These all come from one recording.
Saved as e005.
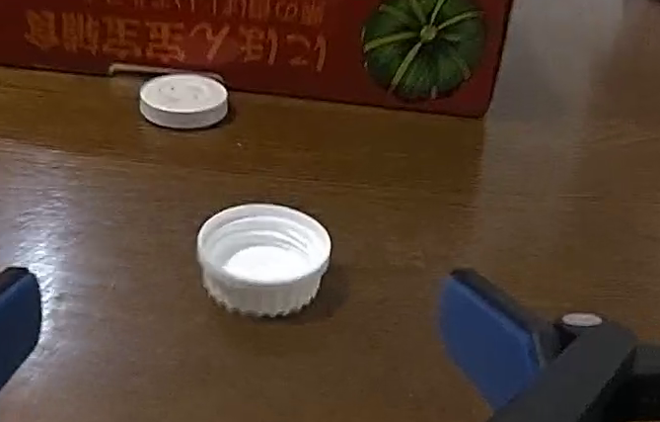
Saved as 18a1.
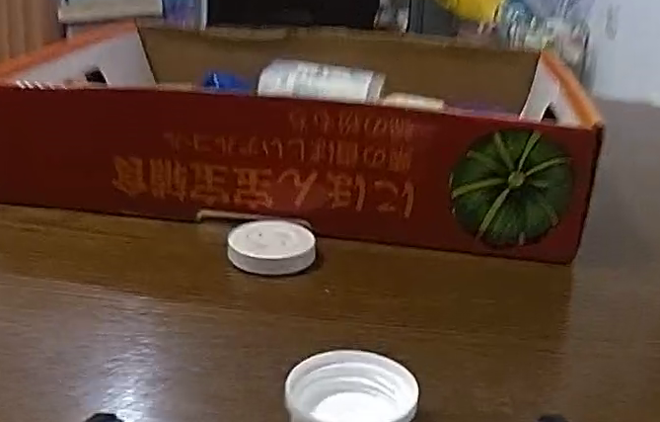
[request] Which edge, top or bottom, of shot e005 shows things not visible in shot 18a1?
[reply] bottom
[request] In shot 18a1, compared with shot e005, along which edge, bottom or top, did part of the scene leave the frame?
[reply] bottom
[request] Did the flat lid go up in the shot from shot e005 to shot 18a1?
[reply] no
